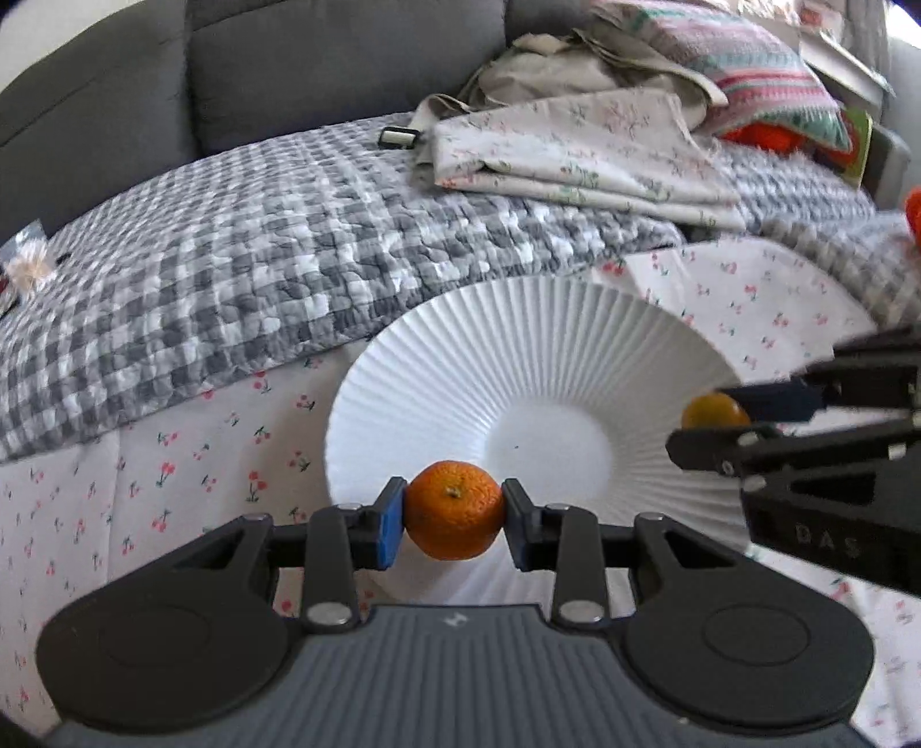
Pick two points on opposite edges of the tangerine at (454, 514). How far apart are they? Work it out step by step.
Physical span ≈ 3.3 cm
Opposite edges: (454, 460), (454, 561)
Apparent span = 561 − 460 = 101 px
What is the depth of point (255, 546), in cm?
7.8
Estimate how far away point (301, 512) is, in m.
0.205
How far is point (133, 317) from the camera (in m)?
0.248
